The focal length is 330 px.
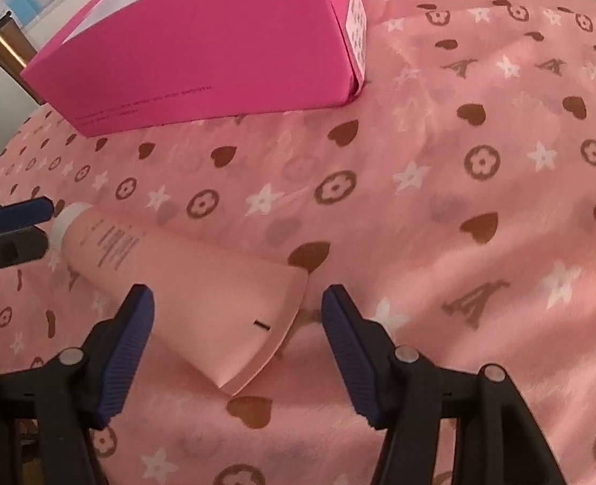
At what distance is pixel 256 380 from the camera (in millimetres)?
121

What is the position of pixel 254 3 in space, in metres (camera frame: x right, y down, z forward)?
(-0.017, -0.118, 0.131)

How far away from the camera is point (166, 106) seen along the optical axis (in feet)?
0.72

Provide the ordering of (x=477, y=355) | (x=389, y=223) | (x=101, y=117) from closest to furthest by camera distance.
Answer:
(x=477, y=355), (x=389, y=223), (x=101, y=117)

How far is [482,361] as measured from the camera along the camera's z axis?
10.1 centimetres

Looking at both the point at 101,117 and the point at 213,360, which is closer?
the point at 213,360

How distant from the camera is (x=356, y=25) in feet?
0.57

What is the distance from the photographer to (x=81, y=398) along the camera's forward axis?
0.06 meters

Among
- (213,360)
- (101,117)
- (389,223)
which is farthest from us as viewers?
(101,117)

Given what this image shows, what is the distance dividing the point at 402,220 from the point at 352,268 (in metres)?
0.03

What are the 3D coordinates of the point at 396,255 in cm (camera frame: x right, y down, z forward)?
(4.1, 0.6, 13.3)

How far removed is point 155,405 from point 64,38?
14.03 inches

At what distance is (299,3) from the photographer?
0.420 ft

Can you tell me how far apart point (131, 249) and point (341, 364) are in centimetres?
11.5

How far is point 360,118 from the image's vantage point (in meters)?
0.18

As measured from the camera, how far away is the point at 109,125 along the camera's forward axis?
257mm

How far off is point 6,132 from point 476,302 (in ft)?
4.77

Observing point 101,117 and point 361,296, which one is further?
point 101,117

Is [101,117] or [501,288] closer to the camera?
[501,288]

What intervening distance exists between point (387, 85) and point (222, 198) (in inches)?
4.84

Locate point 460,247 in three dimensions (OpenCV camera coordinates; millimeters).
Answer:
(68, 3, 124)

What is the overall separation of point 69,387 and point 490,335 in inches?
5.19

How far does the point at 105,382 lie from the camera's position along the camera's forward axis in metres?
0.06
